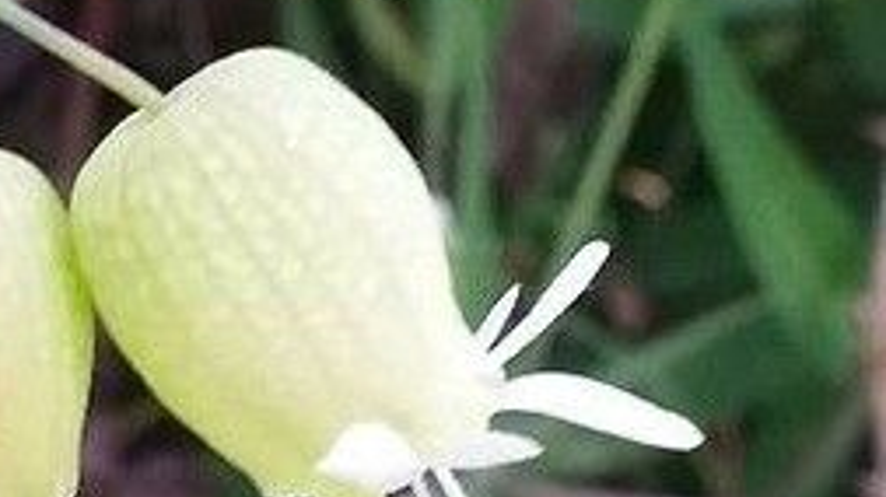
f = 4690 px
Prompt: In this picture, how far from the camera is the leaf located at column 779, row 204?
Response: 24 cm

